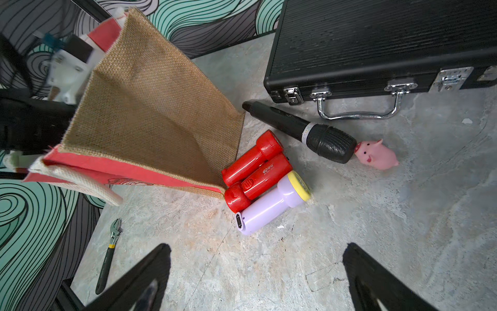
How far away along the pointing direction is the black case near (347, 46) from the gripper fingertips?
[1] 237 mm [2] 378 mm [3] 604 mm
1
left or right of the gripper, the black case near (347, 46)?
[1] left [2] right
2
